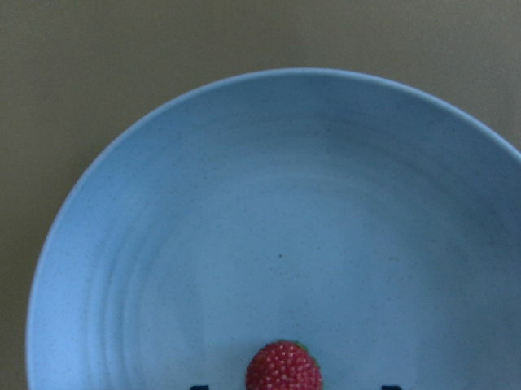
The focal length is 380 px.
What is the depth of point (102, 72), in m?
0.19
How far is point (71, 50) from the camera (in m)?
0.19
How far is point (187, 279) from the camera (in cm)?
17.7
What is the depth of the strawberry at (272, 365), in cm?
16.5
